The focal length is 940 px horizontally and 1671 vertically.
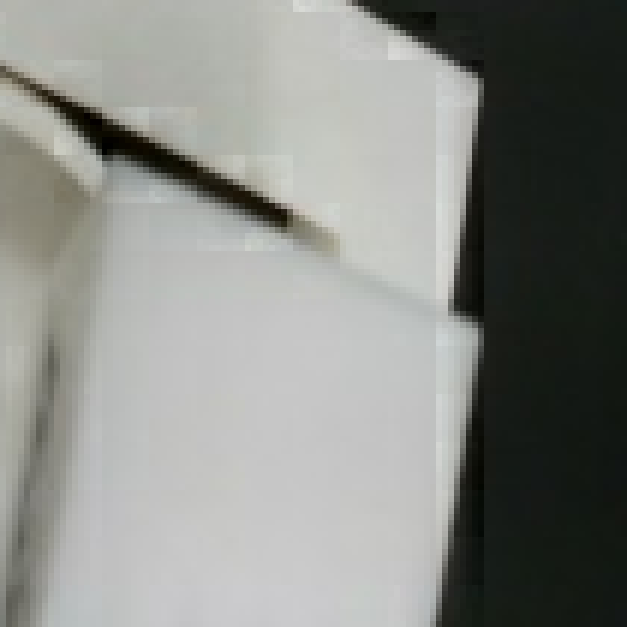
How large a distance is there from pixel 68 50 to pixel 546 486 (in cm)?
11.2

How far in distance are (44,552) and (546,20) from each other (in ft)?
0.445

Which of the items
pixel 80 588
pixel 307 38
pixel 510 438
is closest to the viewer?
pixel 80 588

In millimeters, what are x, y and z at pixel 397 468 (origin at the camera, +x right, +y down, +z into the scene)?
(7, 8, 85)

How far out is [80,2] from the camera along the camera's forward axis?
0.432 feet

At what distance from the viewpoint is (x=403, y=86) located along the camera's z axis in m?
0.149

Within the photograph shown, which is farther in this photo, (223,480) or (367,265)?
(367,265)

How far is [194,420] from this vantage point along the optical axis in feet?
0.260

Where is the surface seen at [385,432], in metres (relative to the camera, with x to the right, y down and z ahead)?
(0.006, 0.006, 0.084)

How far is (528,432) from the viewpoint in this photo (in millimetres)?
195

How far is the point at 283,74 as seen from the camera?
0.466 ft

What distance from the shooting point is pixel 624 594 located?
20.4cm

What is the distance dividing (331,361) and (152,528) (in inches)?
0.68

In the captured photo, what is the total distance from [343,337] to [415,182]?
7.1 centimetres

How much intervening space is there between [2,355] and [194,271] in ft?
0.279

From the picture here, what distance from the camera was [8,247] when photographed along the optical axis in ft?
0.495

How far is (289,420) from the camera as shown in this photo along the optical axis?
0.082m

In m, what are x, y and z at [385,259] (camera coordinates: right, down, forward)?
(0.011, -0.005, 0.150)

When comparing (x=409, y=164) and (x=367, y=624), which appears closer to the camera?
(x=367, y=624)

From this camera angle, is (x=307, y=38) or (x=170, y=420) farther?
(x=307, y=38)

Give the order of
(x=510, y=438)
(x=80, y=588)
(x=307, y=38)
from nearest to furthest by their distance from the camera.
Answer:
(x=80, y=588) < (x=307, y=38) < (x=510, y=438)

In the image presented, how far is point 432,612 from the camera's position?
8.7 cm
